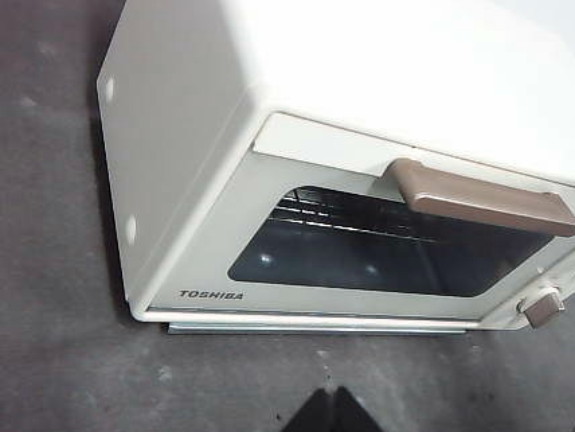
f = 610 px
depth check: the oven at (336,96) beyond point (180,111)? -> no
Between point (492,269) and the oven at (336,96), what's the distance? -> 23 centimeters
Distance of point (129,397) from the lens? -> 36 centimeters
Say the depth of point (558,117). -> 41 centimeters
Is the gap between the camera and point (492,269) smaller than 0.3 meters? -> no
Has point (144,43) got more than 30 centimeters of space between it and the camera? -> yes
